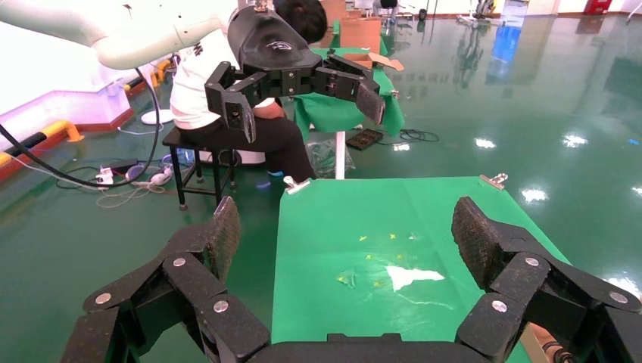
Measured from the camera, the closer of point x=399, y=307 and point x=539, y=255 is point x=539, y=255.
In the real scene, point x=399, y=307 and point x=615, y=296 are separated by 0.530 m, point to point.
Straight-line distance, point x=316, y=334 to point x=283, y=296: 0.099 m.
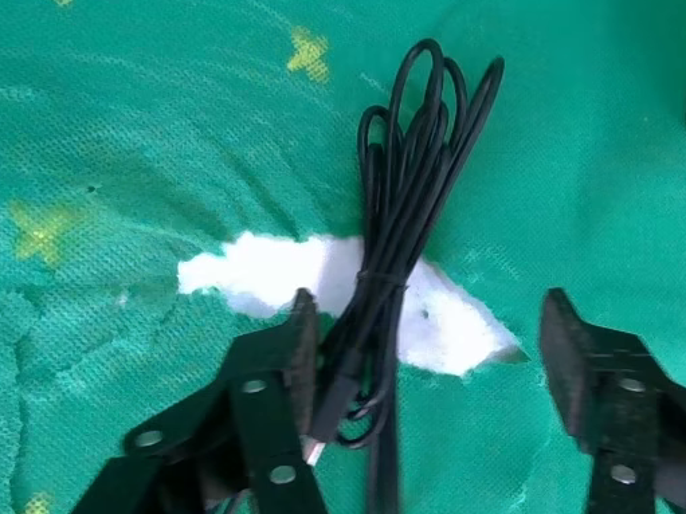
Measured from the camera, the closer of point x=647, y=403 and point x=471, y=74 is point x=647, y=403.
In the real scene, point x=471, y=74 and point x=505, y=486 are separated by 0.133 m, point to point.
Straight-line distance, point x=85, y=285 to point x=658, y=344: 0.185 m.
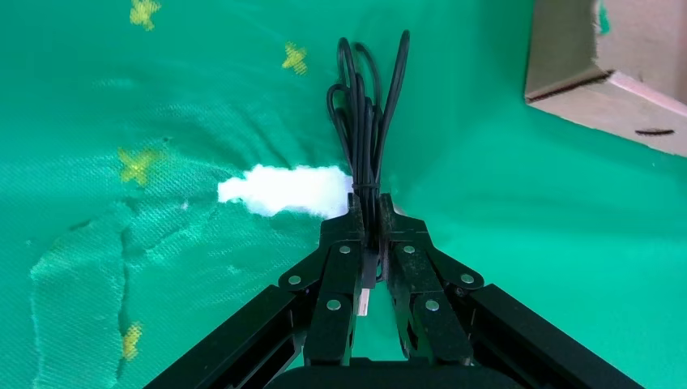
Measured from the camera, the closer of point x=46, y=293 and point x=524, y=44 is point x=46, y=293.
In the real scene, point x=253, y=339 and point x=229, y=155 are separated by 0.102 m, point to point.
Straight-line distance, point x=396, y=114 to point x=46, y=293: 0.174 m.
